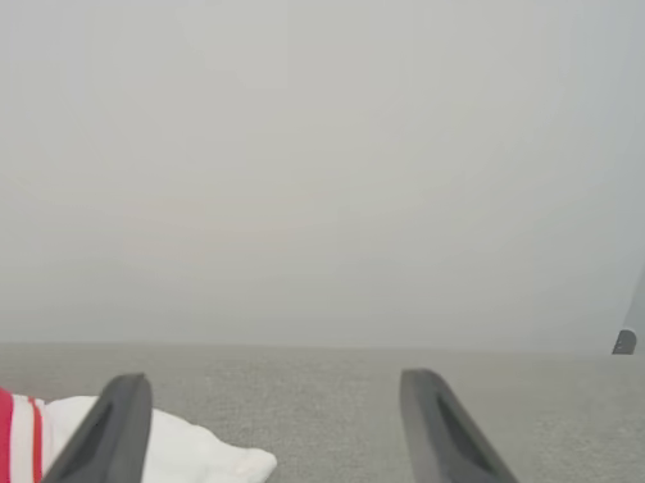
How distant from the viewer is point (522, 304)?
2.481 ft

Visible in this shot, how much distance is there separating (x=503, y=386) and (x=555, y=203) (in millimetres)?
357

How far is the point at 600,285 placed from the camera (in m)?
0.761

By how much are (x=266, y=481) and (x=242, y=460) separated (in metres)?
0.016

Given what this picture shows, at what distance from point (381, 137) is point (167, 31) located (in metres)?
0.226

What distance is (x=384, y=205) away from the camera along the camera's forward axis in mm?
674

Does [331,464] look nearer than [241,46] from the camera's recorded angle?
Yes

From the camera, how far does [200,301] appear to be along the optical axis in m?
0.682

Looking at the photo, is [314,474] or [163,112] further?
[163,112]

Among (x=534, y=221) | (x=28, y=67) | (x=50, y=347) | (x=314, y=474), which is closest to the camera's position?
(x=314, y=474)

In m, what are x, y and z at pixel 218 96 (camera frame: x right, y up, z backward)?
(-0.098, 0.135, -0.595)

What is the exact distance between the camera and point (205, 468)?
298 mm

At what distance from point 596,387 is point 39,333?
0.543 m

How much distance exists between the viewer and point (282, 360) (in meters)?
0.425

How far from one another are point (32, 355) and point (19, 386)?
4.3 centimetres

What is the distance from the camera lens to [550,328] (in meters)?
0.777

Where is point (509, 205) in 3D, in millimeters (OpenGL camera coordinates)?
(200, 38, -699)

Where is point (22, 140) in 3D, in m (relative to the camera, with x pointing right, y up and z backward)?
(-0.281, 0.095, -0.581)

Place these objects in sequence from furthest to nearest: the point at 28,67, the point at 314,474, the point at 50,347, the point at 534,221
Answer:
the point at 534,221
the point at 28,67
the point at 50,347
the point at 314,474

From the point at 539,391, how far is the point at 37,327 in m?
0.511

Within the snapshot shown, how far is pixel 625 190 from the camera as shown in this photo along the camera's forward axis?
71.3cm

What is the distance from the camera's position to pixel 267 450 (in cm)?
33.3
